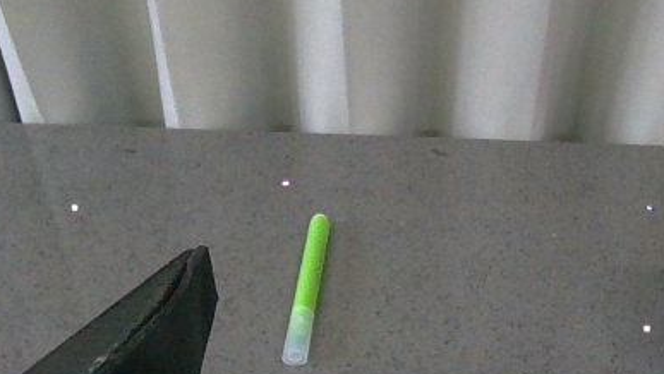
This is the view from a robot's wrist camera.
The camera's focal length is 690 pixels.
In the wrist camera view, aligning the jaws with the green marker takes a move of 8.5cm to the left and 25.9cm down.
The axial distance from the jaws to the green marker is 27.7cm.
